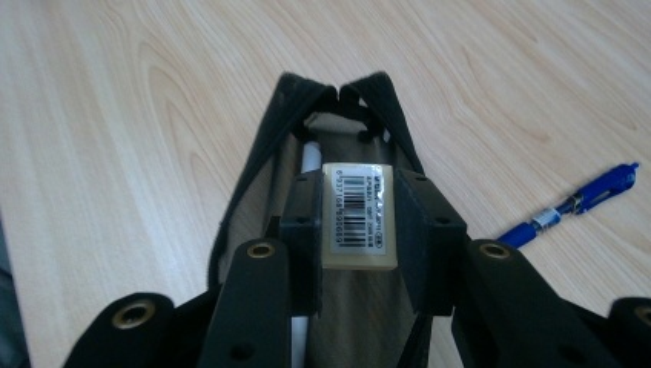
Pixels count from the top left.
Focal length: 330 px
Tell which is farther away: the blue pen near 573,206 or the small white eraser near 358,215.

The blue pen is the more distant one.

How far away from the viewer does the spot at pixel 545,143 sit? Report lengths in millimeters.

It's roughly 236 millimeters from the lens.

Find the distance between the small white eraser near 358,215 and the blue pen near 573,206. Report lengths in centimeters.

Just about 18.0 centimeters.

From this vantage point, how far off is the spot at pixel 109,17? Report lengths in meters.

Maybe 0.284 meters.

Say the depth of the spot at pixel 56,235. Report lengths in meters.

Its depth is about 0.213 meters.

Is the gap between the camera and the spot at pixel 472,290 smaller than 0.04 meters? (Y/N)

N.

